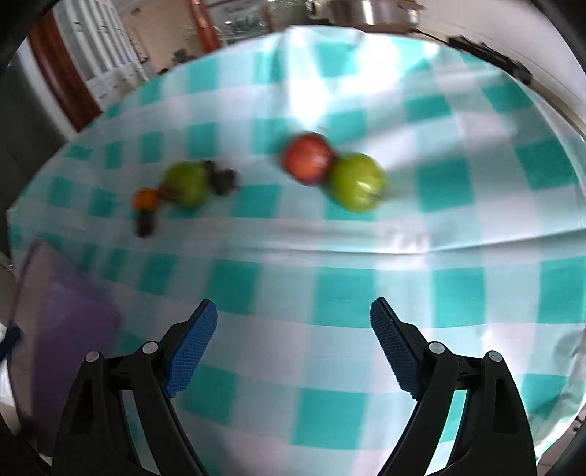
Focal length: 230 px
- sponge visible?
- No
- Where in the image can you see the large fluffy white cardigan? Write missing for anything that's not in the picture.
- missing
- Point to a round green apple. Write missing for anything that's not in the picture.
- column 357, row 182
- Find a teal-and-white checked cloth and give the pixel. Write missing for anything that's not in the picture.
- column 366, row 256
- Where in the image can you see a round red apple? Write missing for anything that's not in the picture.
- column 309, row 158
